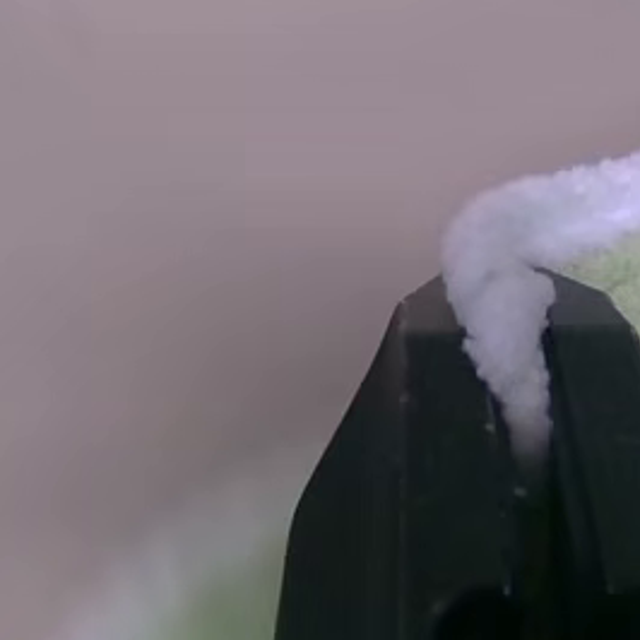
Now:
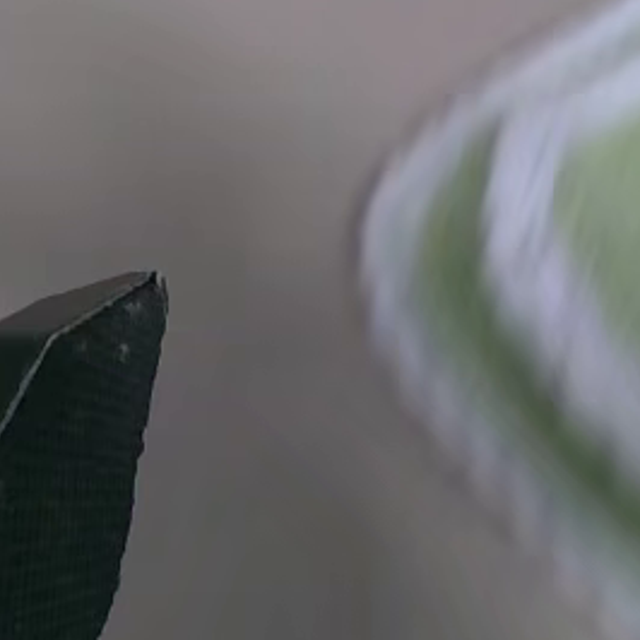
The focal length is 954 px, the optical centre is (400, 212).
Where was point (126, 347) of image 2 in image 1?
on the gripper
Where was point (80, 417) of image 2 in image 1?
on the gripper
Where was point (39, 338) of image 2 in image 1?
on the gripper
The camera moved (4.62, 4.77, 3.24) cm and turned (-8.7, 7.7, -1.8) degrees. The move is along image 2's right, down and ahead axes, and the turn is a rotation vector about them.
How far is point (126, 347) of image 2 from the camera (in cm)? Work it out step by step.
Match in image 1: it moves with the camera, so can't triangulate
Depth by eye ≈ 9.1 cm
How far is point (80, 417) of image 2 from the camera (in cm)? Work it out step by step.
Match in image 1: it moves with the camera, so can't triangulate
Depth by eye ≈ 7.9 cm
